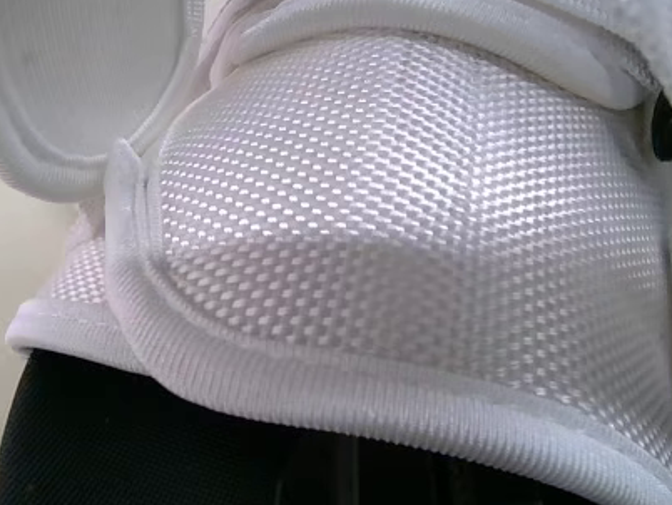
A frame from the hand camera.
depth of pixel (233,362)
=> 2.3 in
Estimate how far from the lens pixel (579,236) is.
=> 2.6 in
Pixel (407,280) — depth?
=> 2.4 in
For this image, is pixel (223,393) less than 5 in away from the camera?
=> Yes
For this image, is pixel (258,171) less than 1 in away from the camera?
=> No
